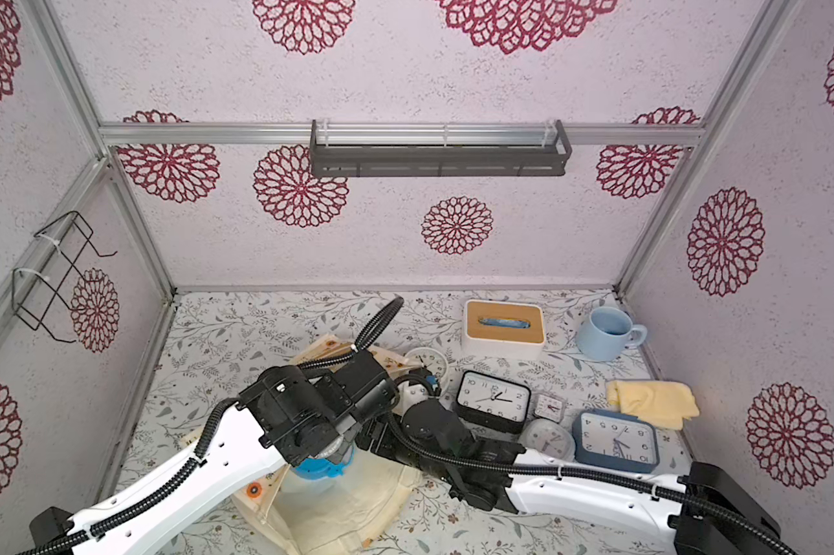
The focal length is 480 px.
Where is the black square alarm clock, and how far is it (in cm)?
(495, 402), 99.7 cm
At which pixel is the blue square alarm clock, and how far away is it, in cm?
(627, 444), 93.1 cm
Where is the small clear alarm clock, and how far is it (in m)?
(548, 407), 0.991 m
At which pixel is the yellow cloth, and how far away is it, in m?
(664, 403), 0.994 m
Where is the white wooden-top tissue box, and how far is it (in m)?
(492, 330), 1.102 m
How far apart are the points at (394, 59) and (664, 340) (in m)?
0.83
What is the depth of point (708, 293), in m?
0.98
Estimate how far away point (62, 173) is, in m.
0.87
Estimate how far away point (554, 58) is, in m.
0.86
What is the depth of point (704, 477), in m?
0.46
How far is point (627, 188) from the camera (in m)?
1.07
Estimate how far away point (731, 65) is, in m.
0.85
